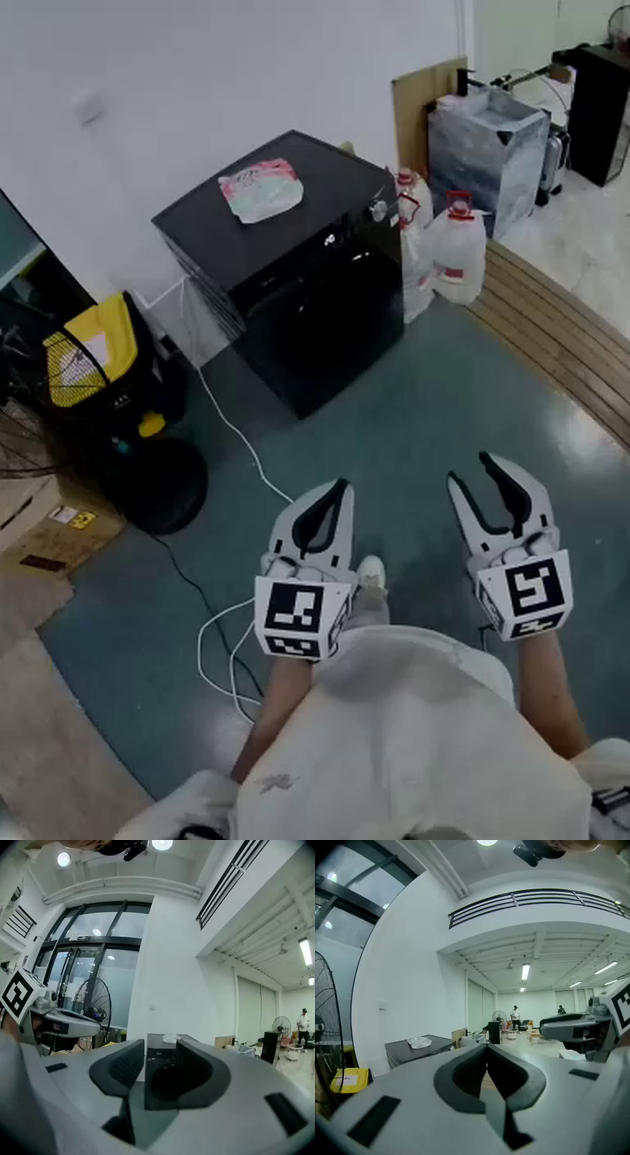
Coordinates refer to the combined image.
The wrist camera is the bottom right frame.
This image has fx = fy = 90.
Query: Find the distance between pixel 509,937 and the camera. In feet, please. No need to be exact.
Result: 5 ft
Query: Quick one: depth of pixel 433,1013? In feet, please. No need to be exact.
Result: 5 ft
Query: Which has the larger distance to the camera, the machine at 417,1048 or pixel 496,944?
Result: Pixel 496,944
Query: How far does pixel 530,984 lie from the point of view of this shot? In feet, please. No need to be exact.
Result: 15 ft
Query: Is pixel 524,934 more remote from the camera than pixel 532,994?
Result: No
